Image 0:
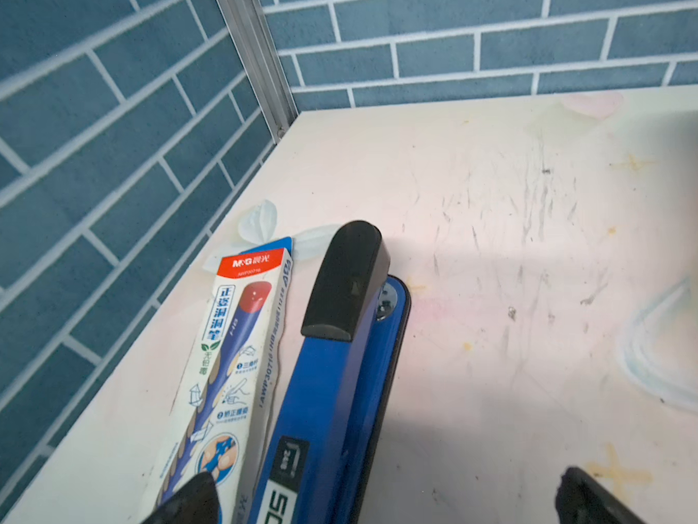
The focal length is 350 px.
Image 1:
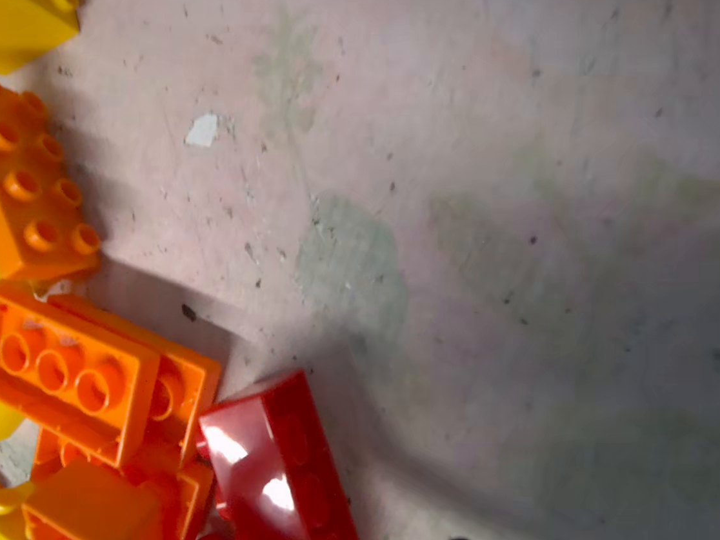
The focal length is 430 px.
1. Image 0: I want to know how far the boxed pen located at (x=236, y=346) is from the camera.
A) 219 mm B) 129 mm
A
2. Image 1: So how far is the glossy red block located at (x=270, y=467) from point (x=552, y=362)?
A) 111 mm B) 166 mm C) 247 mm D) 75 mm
D
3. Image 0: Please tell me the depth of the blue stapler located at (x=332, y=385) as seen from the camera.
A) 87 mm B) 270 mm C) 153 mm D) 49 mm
C
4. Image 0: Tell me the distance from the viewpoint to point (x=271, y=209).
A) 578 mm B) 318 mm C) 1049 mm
B
